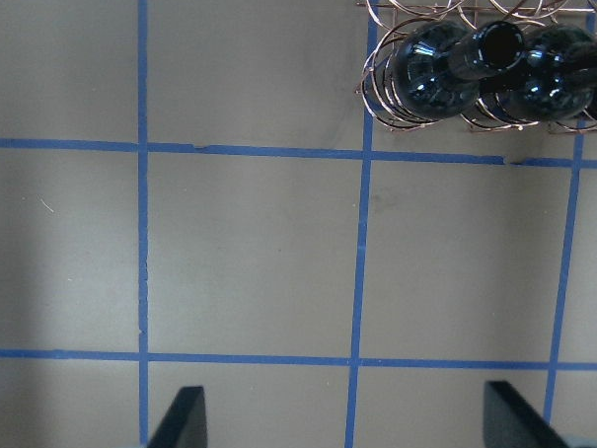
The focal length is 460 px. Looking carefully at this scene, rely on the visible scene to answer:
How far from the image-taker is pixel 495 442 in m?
0.14

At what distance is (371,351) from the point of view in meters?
0.53

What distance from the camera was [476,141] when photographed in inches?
19.67

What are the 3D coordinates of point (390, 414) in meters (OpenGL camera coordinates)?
(0.110, -0.229, -0.544)

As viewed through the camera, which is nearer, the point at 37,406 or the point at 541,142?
the point at 541,142

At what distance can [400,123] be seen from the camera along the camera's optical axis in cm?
48.1

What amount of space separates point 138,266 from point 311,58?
0.978 feet

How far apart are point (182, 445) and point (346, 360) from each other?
43.7 centimetres

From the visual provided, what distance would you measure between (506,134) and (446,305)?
0.20 metres

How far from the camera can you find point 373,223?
0.51 meters

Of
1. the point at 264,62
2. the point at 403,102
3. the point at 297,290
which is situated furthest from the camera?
the point at 297,290

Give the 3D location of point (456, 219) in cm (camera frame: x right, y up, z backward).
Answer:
(17.9, 0.5, -51.2)

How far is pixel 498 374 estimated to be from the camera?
538mm

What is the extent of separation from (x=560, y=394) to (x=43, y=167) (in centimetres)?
65.3

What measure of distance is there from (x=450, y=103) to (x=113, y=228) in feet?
1.23

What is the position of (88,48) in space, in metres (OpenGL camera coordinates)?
(-0.221, 0.185, -0.484)

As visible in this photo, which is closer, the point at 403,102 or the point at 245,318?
the point at 403,102

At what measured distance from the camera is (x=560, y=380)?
1.770ft

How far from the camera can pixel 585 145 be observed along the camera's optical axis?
50.1 centimetres

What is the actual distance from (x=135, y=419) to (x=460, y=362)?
390 millimetres

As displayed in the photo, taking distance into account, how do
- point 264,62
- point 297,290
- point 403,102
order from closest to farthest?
1. point 403,102
2. point 264,62
3. point 297,290

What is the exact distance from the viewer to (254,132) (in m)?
0.50

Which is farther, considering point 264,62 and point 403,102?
point 264,62
